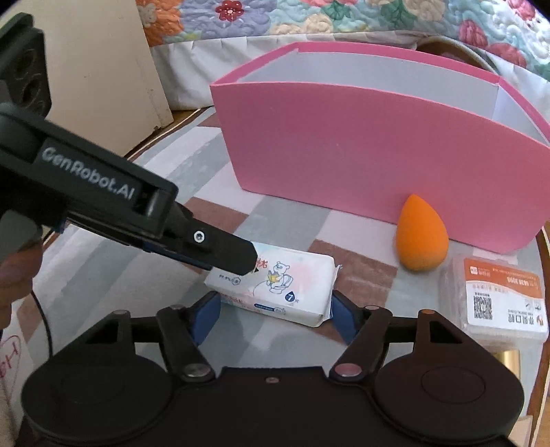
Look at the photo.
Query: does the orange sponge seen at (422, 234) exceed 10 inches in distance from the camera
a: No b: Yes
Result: a
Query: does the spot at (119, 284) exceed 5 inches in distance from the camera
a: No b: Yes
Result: b
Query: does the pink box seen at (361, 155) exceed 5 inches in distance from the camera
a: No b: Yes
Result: b
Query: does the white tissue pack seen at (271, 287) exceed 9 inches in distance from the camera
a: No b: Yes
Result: a
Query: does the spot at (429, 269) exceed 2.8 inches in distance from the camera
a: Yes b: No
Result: a
